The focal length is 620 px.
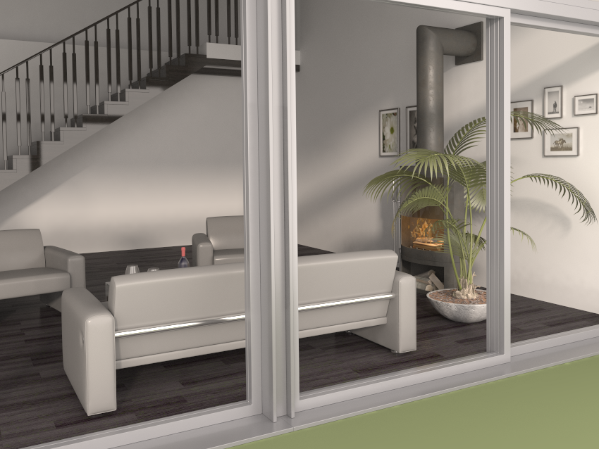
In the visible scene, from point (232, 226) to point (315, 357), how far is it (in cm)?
276

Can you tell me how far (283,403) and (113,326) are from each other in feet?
3.11

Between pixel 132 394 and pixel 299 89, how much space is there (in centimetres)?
672

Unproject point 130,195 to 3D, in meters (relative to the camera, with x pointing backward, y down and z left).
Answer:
(-9.43, -0.43, 2.54)

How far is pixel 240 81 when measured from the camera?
10094mm

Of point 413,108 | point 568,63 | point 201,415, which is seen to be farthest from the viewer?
point 413,108

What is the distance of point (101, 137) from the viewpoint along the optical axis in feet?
30.0

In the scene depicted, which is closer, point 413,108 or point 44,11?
point 413,108

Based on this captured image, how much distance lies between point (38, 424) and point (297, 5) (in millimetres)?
7701

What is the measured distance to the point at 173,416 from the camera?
308 cm

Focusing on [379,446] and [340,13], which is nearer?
[379,446]

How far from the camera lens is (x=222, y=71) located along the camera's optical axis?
9.82m

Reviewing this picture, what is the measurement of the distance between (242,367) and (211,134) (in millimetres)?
6449

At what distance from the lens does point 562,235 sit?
5431 millimetres

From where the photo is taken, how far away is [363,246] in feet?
27.0

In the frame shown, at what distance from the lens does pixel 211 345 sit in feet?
12.0

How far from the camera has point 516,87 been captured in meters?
5.75

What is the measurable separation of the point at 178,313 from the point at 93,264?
506 cm

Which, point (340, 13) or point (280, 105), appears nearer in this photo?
point (280, 105)

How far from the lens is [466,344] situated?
4403 millimetres

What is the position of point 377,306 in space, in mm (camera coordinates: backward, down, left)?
(-4145, 539, -514)

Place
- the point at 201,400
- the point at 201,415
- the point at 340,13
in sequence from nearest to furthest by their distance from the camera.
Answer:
the point at 201,415 < the point at 201,400 < the point at 340,13

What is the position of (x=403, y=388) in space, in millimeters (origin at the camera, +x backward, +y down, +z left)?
(-3533, 914, -580)
